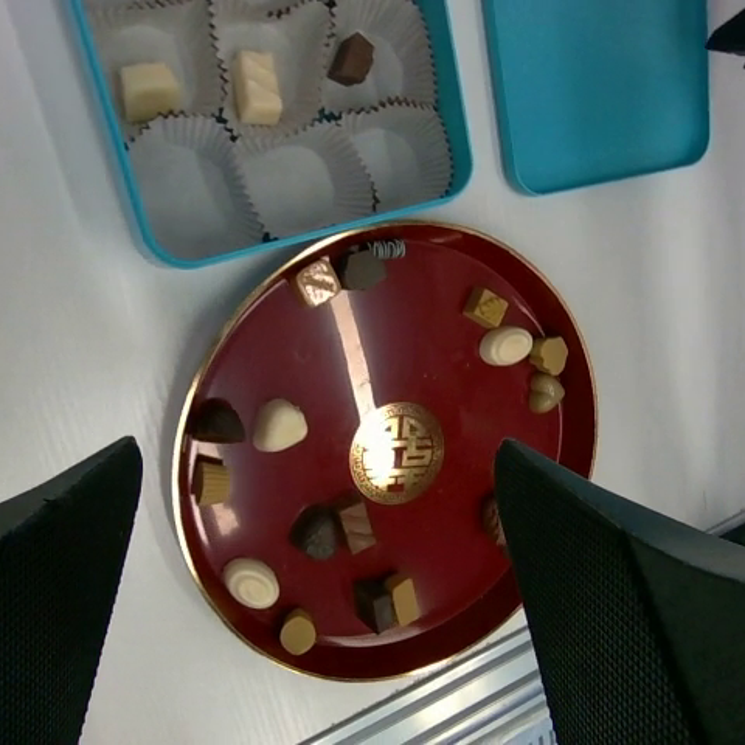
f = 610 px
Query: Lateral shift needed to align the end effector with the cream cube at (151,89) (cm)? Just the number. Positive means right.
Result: -8.4
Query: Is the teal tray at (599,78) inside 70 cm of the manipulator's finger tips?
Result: yes
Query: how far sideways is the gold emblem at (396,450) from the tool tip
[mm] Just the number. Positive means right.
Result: 49
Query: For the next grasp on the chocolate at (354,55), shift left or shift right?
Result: right
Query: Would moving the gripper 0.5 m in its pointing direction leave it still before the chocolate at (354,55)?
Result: no
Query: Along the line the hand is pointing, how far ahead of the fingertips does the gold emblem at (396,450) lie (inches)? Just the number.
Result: 5.6
